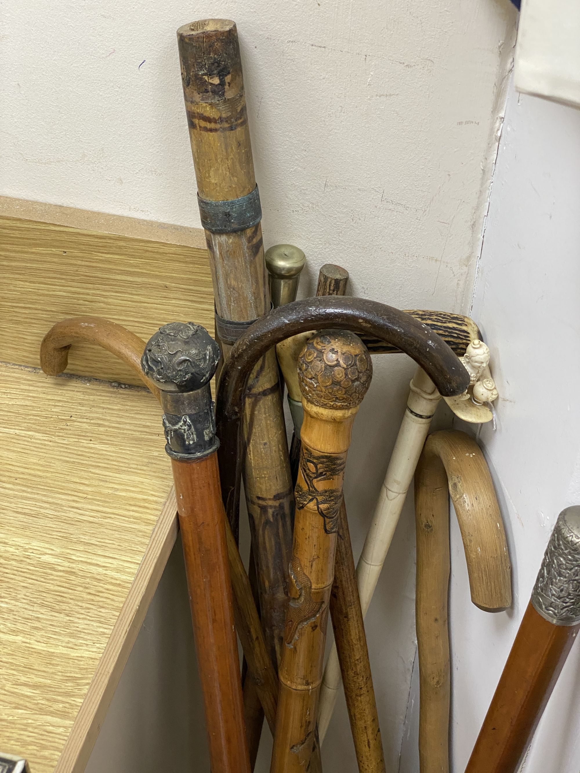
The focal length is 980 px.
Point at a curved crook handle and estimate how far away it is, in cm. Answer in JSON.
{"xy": [318, 321], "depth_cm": 49.9}
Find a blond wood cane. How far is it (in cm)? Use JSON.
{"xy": [242, 287], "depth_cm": 54.0}
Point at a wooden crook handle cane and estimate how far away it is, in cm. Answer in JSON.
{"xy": [238, 574], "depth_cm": 58.7}
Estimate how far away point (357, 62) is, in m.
0.522
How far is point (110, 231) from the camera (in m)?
0.572
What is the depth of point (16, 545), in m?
0.525
